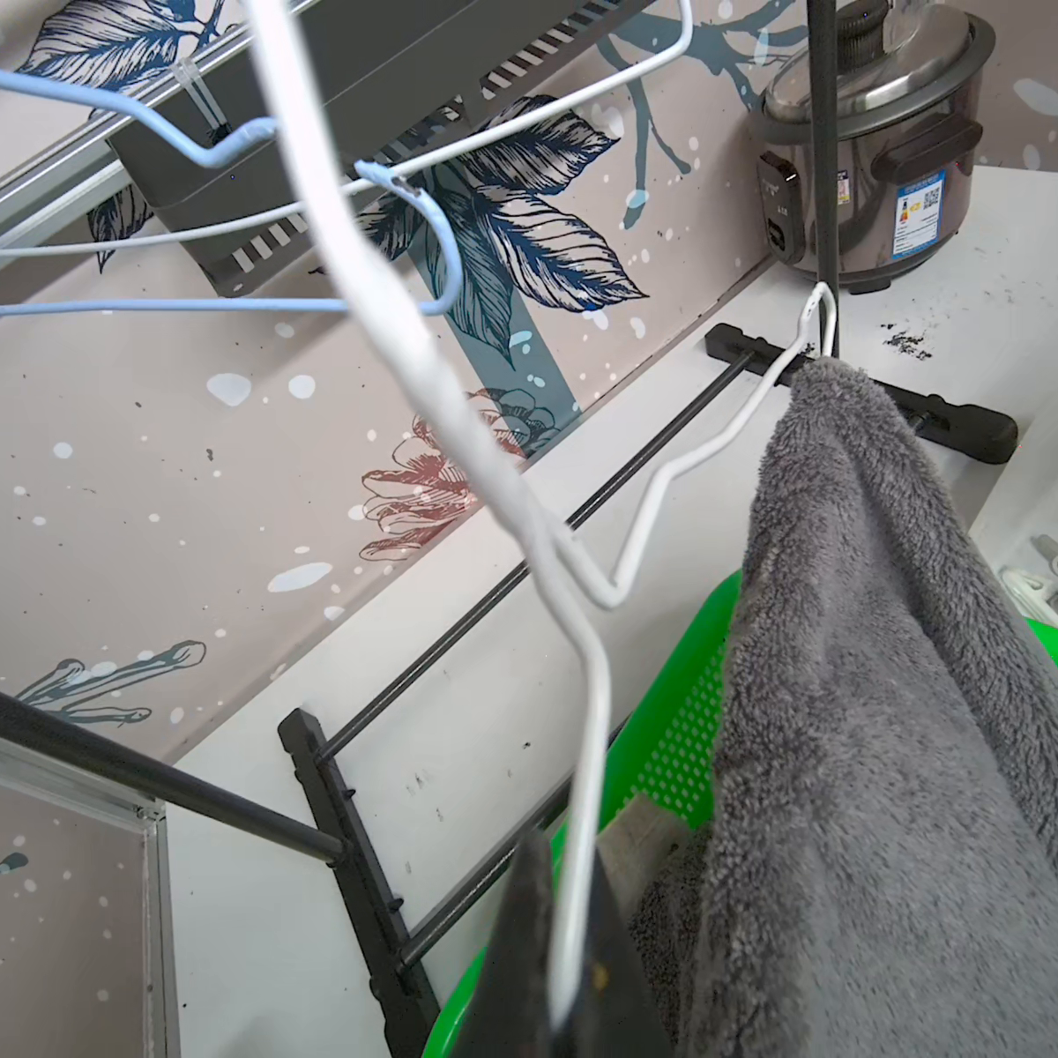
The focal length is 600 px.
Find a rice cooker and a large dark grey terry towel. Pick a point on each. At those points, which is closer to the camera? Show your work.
Rice cooker: pixel (912, 130), depth: about 52.1 cm
Large dark grey terry towel: pixel (894, 905), depth: about 14.2 cm
Compare the depths: 14.2 < 52.1
Closer: large dark grey terry towel
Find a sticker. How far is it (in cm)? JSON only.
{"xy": [923, 196], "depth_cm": 55.2}
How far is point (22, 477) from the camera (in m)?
0.484
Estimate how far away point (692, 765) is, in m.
0.373
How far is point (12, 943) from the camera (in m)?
0.464
